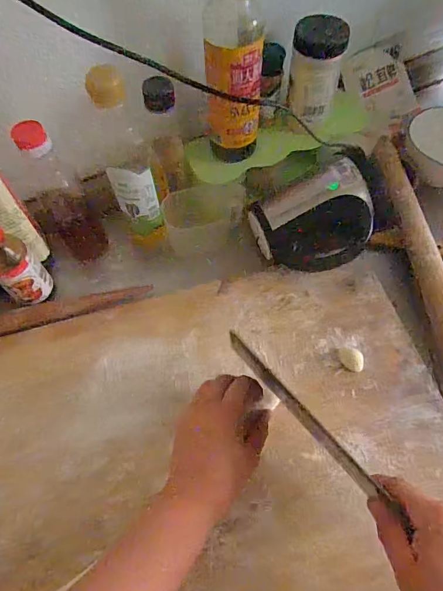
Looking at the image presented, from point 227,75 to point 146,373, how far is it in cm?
34.1

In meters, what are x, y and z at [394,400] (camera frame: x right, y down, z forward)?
(0.188, 0.114, 0.439)

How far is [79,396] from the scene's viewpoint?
446 millimetres

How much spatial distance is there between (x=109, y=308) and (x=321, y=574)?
0.353 meters

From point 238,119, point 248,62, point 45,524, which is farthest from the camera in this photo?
point 238,119

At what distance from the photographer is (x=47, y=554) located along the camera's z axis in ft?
1.211

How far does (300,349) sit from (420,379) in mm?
135

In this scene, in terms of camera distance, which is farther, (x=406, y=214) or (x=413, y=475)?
(x=406, y=214)

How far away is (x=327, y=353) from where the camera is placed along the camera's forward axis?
46.4cm

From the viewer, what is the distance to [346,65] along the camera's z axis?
2.017ft

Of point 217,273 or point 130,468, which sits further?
point 217,273

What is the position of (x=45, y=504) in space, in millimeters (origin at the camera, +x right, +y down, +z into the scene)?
(-172, 204, 394)

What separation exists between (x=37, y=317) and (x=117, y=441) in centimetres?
19.0

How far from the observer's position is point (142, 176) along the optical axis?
18.41 inches

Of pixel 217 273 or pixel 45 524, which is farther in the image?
pixel 217 273

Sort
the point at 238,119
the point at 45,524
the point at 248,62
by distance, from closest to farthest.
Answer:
1. the point at 45,524
2. the point at 248,62
3. the point at 238,119

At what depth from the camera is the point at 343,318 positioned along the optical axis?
1.588ft

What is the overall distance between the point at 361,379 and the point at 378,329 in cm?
6.6

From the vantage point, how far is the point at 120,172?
46.4 cm

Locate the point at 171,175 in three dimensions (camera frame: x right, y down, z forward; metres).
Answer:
(-0.065, -0.157, 0.524)

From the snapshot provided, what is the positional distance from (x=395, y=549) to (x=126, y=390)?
291mm

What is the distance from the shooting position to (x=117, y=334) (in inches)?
18.80

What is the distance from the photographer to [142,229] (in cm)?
51.3
